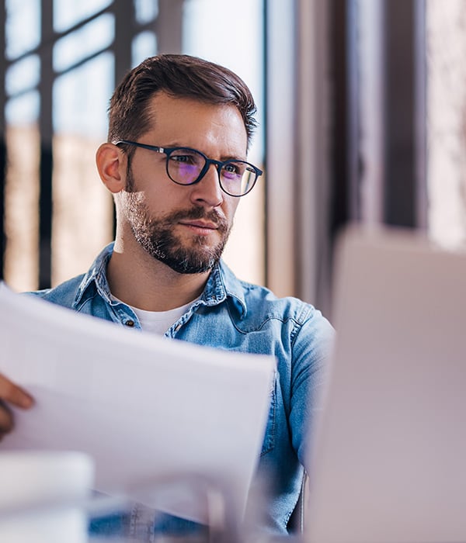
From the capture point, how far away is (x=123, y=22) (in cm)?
218

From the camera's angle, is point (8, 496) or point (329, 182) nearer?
point (8, 496)

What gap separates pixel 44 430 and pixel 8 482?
20 cm

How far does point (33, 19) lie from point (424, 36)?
114 centimetres

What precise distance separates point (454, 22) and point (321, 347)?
1.31m

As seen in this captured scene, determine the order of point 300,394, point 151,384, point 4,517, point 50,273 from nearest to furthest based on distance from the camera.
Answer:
point 4,517, point 151,384, point 300,394, point 50,273

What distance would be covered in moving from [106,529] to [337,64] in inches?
63.2

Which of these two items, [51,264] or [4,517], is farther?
[51,264]

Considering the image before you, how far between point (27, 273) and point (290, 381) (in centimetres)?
108

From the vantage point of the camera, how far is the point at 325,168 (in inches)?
89.7

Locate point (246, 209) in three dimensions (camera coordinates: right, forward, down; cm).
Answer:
(5, 243, -21)

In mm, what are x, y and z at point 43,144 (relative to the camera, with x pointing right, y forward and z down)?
(-549, 2045, -367)

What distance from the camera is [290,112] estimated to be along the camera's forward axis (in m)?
2.37

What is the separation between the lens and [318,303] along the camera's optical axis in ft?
7.61

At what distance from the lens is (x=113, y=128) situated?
4.82ft

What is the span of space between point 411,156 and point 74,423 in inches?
64.3

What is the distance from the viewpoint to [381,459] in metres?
0.47

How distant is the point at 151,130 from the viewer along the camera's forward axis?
1350 millimetres

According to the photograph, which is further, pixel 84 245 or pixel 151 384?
pixel 84 245

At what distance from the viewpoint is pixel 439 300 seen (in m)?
0.47

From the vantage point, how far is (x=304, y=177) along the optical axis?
7.77ft

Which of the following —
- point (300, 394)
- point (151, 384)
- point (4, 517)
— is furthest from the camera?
point (300, 394)

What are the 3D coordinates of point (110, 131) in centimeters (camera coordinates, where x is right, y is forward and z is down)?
(-26, 148, -29)
